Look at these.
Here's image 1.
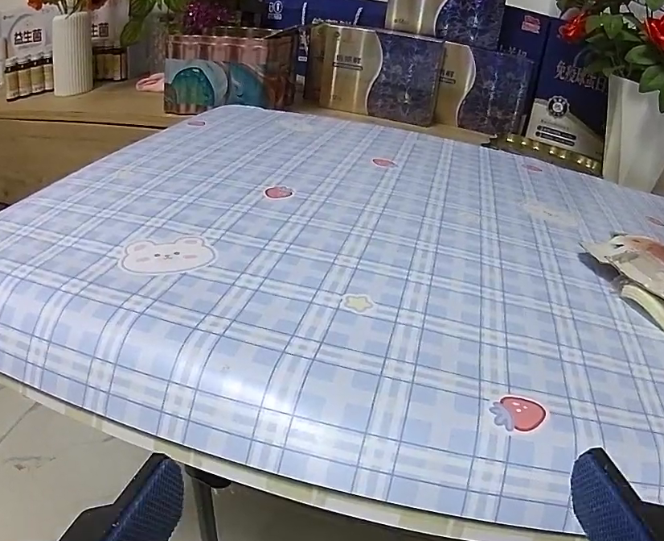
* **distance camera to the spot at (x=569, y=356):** 27 centimetres.
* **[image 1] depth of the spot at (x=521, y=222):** 45 centimetres.
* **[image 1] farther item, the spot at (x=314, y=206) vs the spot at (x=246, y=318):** The spot at (x=314, y=206).
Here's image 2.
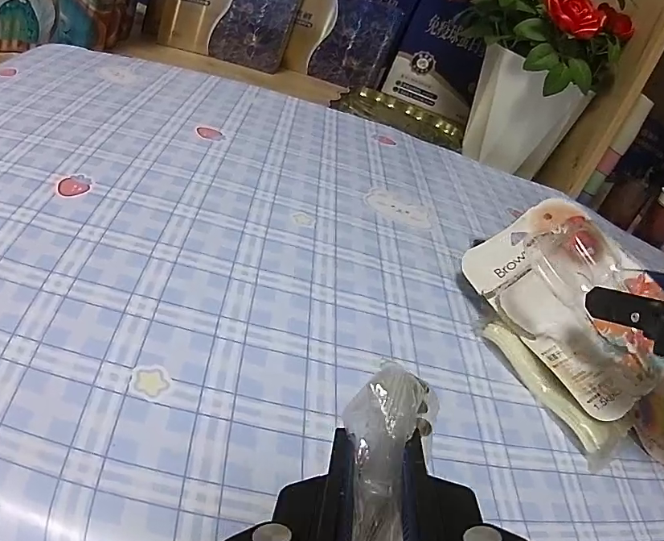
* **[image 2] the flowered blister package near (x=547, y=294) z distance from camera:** 32 centimetres.
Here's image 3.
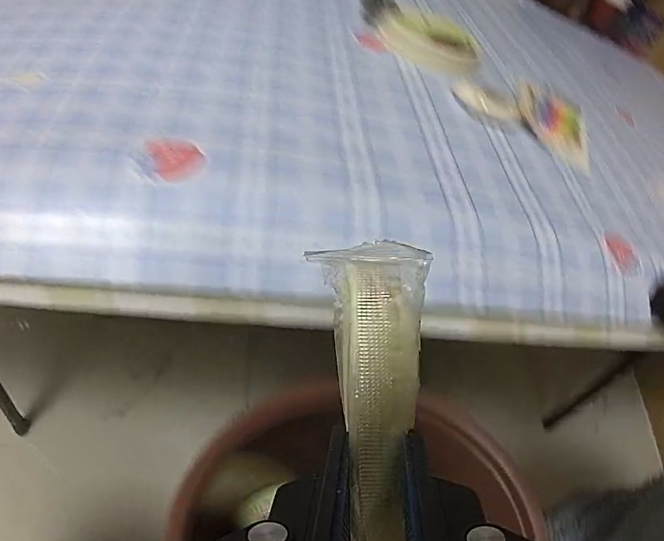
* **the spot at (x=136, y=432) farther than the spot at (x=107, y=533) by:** 9 centimetres.
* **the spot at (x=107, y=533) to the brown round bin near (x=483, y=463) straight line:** 46 centimetres.
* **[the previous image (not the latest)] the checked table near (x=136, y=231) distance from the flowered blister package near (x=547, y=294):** 28 centimetres.
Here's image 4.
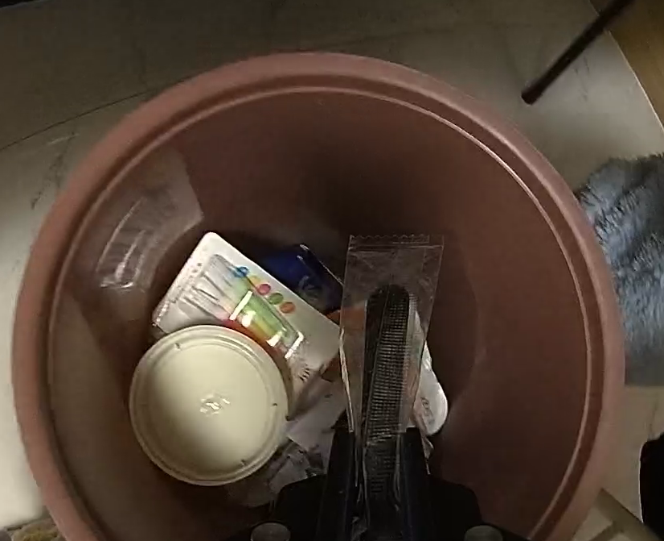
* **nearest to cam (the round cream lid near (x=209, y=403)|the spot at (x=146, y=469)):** The spot at (x=146, y=469).
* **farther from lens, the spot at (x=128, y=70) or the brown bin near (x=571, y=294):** The spot at (x=128, y=70).
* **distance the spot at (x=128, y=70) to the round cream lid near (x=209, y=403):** 46 centimetres.
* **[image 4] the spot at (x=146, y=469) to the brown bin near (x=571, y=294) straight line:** 23 centimetres.
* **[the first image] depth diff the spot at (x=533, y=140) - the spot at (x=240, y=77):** 13 centimetres.
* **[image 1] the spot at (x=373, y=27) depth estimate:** 90 centimetres.
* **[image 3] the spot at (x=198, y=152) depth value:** 22 centimetres.
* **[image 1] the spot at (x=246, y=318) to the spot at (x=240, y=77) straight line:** 61 centimetres.
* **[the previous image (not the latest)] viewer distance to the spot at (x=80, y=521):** 50 centimetres.
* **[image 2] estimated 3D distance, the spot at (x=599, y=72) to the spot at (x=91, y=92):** 67 centimetres.
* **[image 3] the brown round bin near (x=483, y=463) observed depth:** 33 centimetres.
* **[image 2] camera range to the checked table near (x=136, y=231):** 30 centimetres.
